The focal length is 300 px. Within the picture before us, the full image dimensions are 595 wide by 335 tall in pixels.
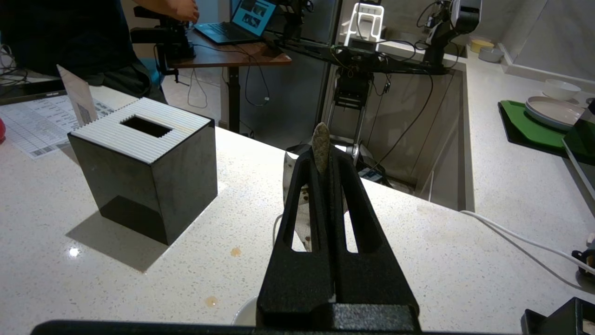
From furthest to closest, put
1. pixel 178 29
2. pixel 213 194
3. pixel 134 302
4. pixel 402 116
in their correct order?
pixel 402 116
pixel 178 29
pixel 213 194
pixel 134 302

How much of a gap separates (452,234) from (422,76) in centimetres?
108.3

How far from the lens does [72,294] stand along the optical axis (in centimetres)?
37.4

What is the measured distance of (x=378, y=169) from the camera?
5.388 ft

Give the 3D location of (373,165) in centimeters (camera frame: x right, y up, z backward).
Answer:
(42.2, 3.5, -166.2)

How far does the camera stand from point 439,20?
1.188 meters

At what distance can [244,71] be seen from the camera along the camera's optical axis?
5.650 feet

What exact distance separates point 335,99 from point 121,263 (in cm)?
111.9

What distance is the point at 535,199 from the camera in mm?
619

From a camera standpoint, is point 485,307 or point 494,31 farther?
point 494,31

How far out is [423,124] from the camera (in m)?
1.523

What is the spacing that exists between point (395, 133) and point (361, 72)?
0.487m

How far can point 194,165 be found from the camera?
1.450 feet

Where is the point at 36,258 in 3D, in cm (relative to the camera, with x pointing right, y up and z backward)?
(-35.4, -11.7, -40.5)

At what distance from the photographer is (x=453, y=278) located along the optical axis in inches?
17.67

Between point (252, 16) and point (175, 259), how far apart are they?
1.422 metres

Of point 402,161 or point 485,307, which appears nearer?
point 485,307
